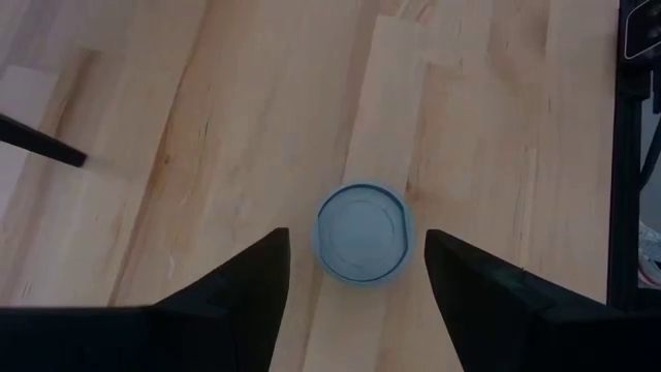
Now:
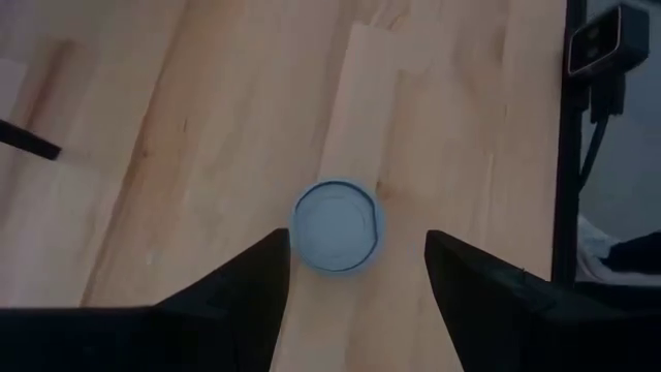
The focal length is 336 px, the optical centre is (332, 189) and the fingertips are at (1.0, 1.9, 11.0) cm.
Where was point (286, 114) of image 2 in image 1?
[309, 114]
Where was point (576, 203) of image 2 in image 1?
[637, 205]
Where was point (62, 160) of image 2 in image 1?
[88, 167]
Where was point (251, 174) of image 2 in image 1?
[273, 177]
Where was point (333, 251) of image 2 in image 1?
[358, 260]
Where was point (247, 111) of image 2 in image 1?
[268, 112]
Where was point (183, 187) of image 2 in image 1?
[205, 192]
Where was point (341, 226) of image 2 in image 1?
[368, 232]
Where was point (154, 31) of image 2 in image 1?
[176, 35]
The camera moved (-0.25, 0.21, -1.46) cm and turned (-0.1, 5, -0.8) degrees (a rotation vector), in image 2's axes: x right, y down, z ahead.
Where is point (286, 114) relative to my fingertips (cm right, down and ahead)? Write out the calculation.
Match in image 1: (309, 114)
Lens distortion: small
Corrected for the turn = (309, 114) rotated by (0.1, -5, 0.8) degrees = (280, 112)
Shift in x = 280 − 286 = -6 px, too small to triangulate
Depth ≈ 26.4 cm
Right of the camera = (x − centre x) × depth / focal length = (286 − 332) × 26.4 / 336 = -3.6 cm
Down from the camera = (y − centre y) × depth / focal length = (114 − 189) × 26.4 / 336 = -5.9 cm
Offset = (right, down, depth) − fingertips = (-3.6, -5.9, 26.4) − (1.0, 1.9, 11.0) = (-4.6, -7.8, 15.4) cm
Between the fingers? no
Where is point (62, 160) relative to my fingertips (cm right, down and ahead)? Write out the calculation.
Match in image 1: (88, 167)
Lens distortion: small
Corrected for the turn = (88, 167) rotated by (0.1, -5, 0.8) degrees = (40, 161)
Shift in x = 40 − 62 = -22 px
Pixels from centre = 40 − 332 = -292 px
Depth = (focal length × move right − pixels from centre × move ahead) / shift = (336 × (-0.25) − (-292) × (-1.46)) / (-22) = (-84 − 426.32) / (-22) = -510.32 / (-22) = 23.2 cm
Right of the camera ≈ -18.9 cm
Down from the camera ≈ -2.0 cm
Offset = (right, down, depth) − fingertips = (-18.9, -2.0, 23.2) − (1.0, 1.9, 11.0) = (-19.9, -3.9, 12.2) cm
Between the fingers? no
